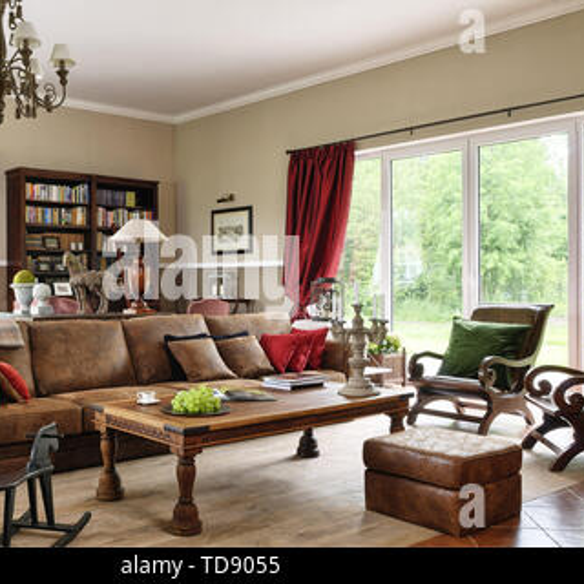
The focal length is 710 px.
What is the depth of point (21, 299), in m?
5.273
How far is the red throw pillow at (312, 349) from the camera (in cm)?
529.7
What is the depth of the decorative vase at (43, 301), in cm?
522.9
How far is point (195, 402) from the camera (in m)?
3.235
